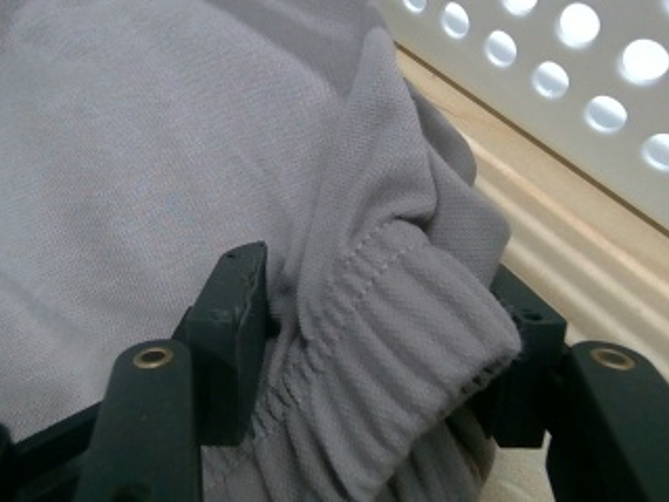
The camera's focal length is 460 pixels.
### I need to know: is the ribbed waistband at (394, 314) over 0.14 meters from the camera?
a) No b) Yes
a

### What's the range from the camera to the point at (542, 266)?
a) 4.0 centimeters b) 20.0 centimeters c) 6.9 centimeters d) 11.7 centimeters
d

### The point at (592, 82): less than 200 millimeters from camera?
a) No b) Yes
b

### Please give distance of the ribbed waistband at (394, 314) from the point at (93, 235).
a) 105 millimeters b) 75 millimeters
b

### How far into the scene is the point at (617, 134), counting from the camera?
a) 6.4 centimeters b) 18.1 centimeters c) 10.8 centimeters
c

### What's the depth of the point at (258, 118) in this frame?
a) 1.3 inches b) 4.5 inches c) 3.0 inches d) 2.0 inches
b

